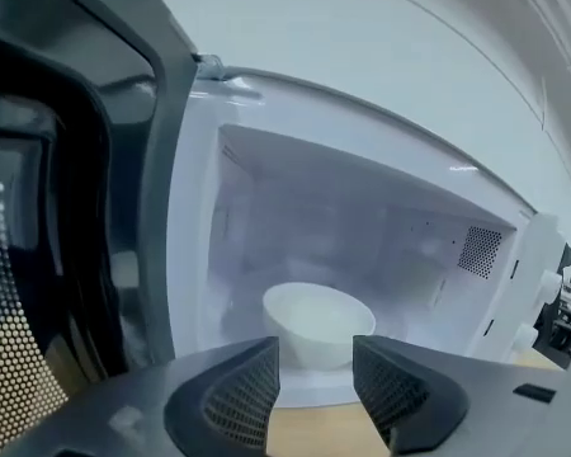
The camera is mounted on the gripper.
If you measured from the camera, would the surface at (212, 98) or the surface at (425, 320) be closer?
the surface at (212, 98)
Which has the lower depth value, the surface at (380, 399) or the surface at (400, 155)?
the surface at (380, 399)
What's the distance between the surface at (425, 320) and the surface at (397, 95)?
26.7 cm
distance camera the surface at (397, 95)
9.5 cm
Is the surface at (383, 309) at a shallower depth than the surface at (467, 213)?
no
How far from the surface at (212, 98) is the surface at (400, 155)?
11.2 cm
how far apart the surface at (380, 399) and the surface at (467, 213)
21.4 cm
